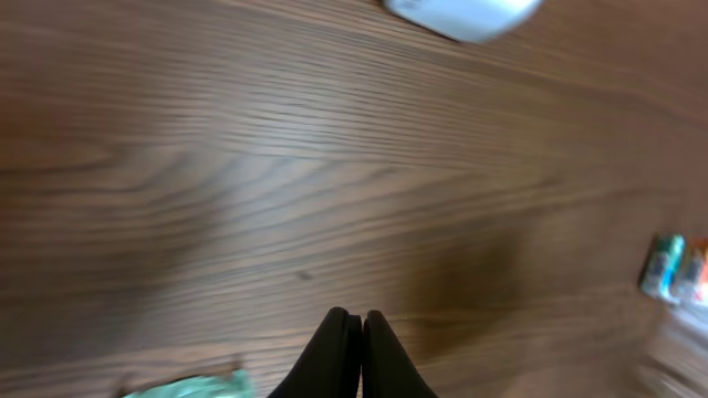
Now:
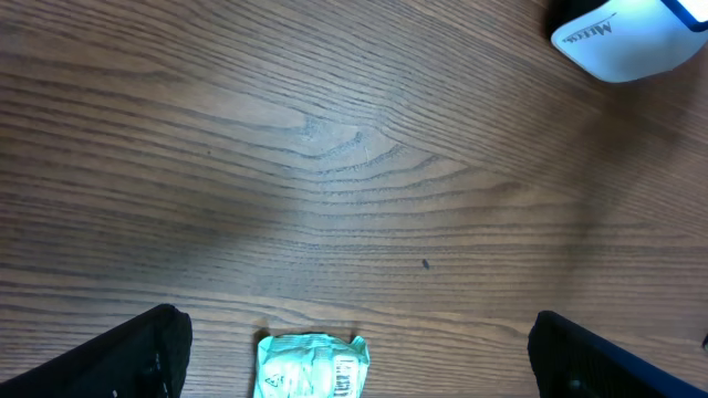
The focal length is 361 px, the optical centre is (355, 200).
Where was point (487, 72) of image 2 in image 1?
[325, 56]
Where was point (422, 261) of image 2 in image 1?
[297, 273]
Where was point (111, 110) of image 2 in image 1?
out of view
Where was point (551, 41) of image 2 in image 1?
[390, 9]
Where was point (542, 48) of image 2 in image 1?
[384, 18]
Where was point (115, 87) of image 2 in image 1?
out of view
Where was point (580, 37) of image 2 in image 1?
[416, 0]
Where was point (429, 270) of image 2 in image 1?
[310, 281]
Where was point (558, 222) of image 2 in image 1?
[451, 199]
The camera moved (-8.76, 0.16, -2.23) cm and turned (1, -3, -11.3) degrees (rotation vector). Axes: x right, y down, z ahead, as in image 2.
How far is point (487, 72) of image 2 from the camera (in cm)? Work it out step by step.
Match in image 1: (325, 56)
Lens distortion: small
Without the rotation = (325, 56) rotated by (-1, 3, 11.3) degrees = (372, 62)
Shift in x = 372 - 487 = -115 px
Pixels from centre = 372 - 355 = 17 px
Depth = (focal length · move right - pixels from centre · move ahead) / shift = (361 · (-8.76) - 17 · (-2.23)) / (-115) = (-3162.36 - (-37.91)) / (-115) = -3124.45 / (-115) = 27.2 cm
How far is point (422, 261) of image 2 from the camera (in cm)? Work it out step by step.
Match in image 1: (297, 273)
Lens distortion: small
Without the rotation = (297, 273) rotated by (-1, 3, 11.3) degrees = (302, 268)
Shift in x = 302 - 422 = -120 px
Pixels from centre = 302 - 355 = -53 px
Depth = (focal length · move right - pixels from centre · move ahead) / shift = (361 · (-8.76) - (-53) · (-2.23)) / (-120) = (-3162.36 - 118.19) / (-120) = -3280.55 / (-120) = 27.3 cm
